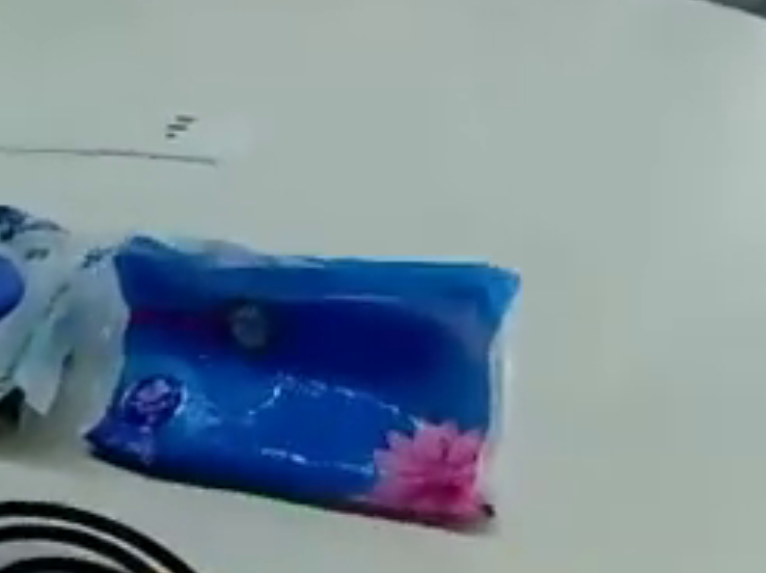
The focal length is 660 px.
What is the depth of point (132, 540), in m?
0.18
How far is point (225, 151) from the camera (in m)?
0.37
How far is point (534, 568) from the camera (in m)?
0.19
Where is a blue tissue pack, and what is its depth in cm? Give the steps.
Position in the image: (306, 381)
Opposite edges: (126, 353), (497, 398)
Apparent size = sqrt((497 - 126)^2 + (398 - 353)^2) = 374 px
Physical size: about 12.7 cm
Depth = focal length * physical size / apparent size = 660 * 12.7 / 374 = 22.4 cm
